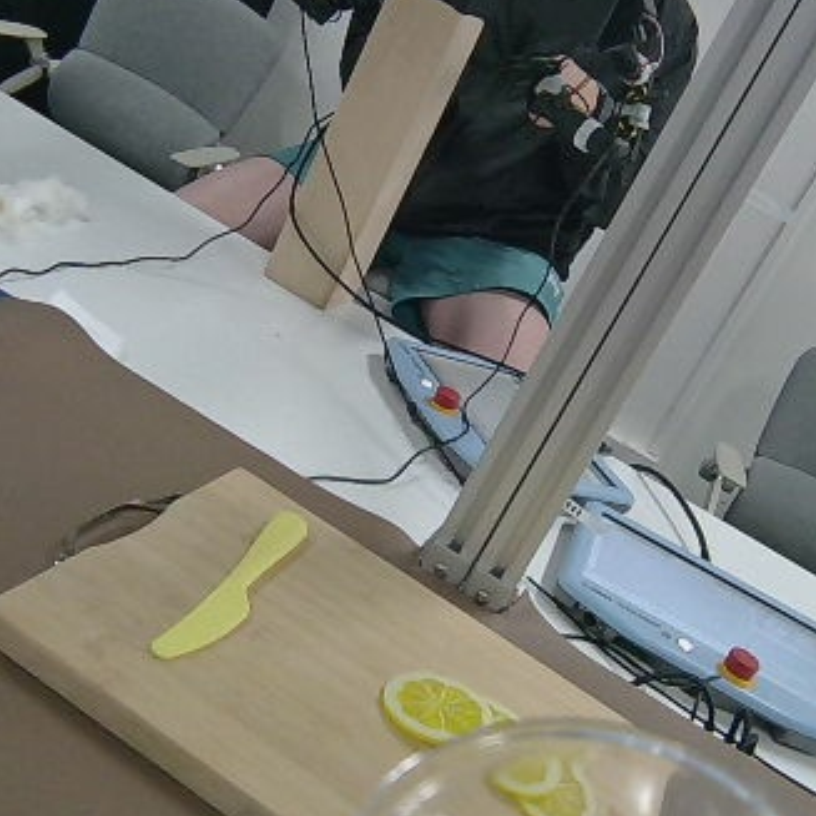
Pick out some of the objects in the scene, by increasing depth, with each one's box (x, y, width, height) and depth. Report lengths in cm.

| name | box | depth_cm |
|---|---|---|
| yellow knife | [150, 512, 157, 147] | 59.8 |
| lemon slice | [382, 674, 112, 72] | 60.1 |

